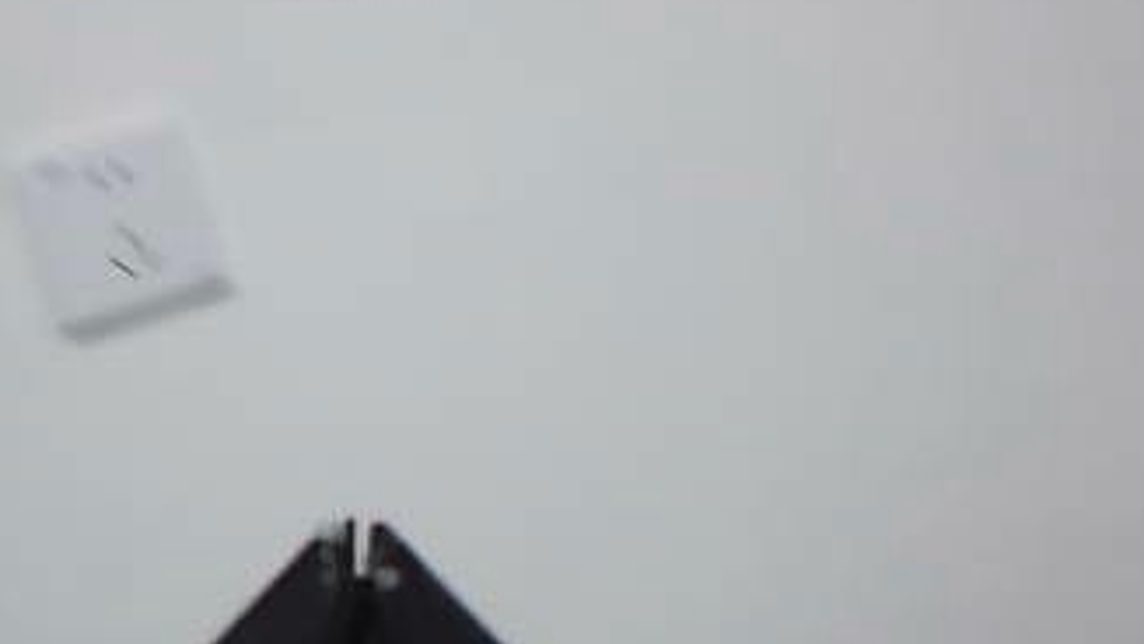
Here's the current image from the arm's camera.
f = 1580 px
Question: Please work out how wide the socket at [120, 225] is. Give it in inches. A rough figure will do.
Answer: around 4 in

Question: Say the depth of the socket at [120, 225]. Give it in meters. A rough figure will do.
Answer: around 0.76 m

